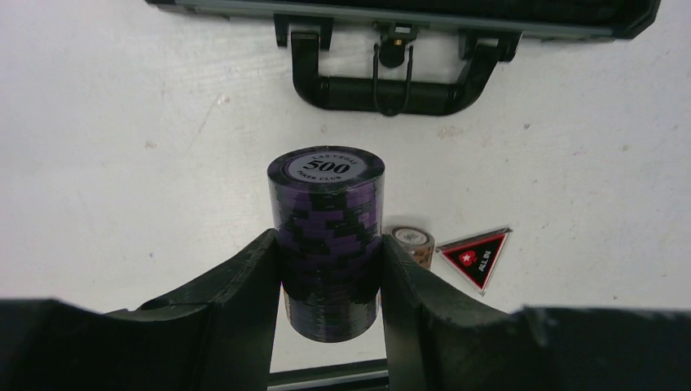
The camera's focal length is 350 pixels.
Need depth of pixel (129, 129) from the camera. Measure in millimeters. ~270 millimeters
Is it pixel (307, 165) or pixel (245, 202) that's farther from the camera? pixel (245, 202)
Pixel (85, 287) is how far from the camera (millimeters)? ~312 millimeters
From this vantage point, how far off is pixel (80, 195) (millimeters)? ~284 millimeters
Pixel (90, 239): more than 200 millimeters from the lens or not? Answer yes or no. yes
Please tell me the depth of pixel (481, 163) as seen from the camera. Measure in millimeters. ~296 millimeters
